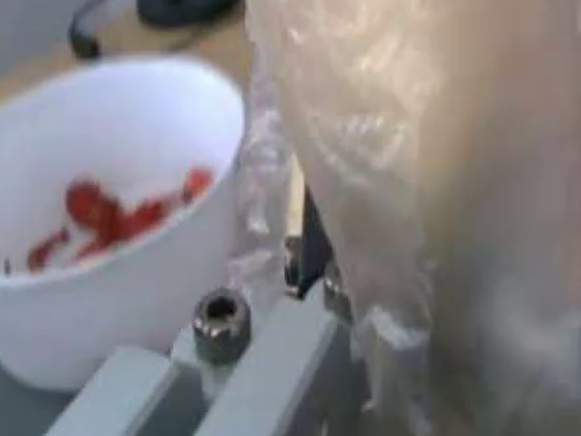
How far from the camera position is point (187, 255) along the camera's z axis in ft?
1.44

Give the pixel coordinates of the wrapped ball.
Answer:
(442,89)

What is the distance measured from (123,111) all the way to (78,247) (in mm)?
97

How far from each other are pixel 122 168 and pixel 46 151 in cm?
6.3

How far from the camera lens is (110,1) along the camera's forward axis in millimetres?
1314

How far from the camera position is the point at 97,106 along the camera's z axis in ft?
1.92

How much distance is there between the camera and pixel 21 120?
0.56 meters

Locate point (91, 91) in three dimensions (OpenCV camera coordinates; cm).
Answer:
(-17.3, -8.5, 58.4)

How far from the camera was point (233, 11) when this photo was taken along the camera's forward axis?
89.5 cm

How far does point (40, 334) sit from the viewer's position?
1.423ft

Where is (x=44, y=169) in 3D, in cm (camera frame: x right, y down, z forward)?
(-20.7, -3.2, 57.3)

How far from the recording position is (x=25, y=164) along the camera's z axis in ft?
1.84

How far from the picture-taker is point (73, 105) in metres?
0.58
